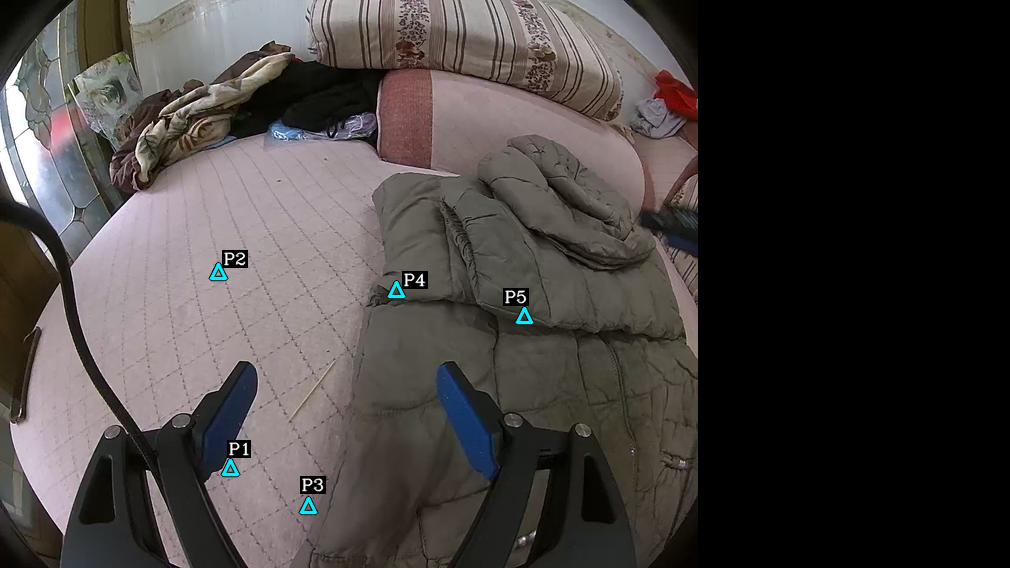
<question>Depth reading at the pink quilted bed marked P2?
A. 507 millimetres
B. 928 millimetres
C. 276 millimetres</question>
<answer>C. 276 millimetres</answer>
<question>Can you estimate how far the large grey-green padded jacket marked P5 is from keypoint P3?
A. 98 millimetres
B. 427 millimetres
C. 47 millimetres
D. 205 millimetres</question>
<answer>D. 205 millimetres</answer>
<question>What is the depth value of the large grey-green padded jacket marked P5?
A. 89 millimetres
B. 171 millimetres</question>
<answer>B. 171 millimetres</answer>
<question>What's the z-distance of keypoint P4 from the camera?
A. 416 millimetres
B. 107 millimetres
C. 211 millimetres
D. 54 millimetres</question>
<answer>C. 211 millimetres</answer>
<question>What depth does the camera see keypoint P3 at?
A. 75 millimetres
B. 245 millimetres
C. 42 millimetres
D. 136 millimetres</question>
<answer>D. 136 millimetres</answer>
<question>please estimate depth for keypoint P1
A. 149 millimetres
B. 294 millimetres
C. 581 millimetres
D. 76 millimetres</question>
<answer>A. 149 millimetres</answer>
